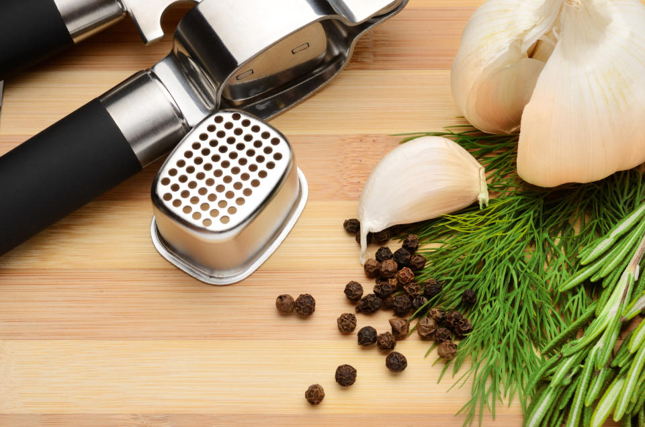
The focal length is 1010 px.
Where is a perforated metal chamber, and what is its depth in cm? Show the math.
Location: (226, 198)
Opposite edges: (189, 273), (263, 121)
Size in the image = √((263 - 189)² + (273 - 121)²) = 169 px
True size ≈ 3.9 cm
Distance from the camera = focal length × true size / size in the image = 1010 × 3.9 / 169 = 23.3 cm
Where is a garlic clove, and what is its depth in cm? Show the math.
Location: (420, 184)
Opposite edges: (358, 213), (476, 160)
Size in the image = √((476 - 358)² + (213 - 160)²) = 129 px
True size ≈ 3.0 cm
Distance from the camera = focal length × true size / size in the image = 1010 × 3.0 / 129 = 23.5 cm
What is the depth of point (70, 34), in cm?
25.5
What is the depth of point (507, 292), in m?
0.23
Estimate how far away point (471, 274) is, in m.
0.23
